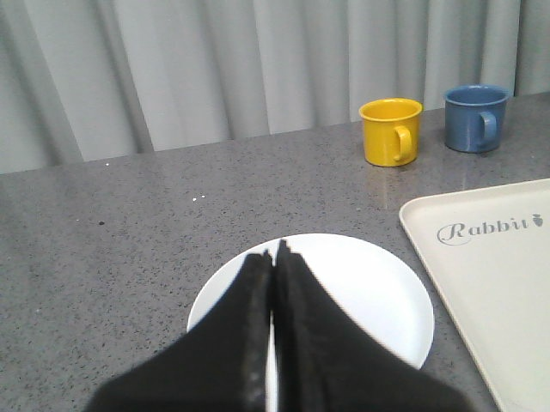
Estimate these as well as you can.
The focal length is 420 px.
Is less or more of the yellow mug found on the photo's left half than on its right half? Return JSON. -> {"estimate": "less"}
Facing the same way as the lens, would the yellow mug be off to your left or right? Return JSON. -> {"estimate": "right"}
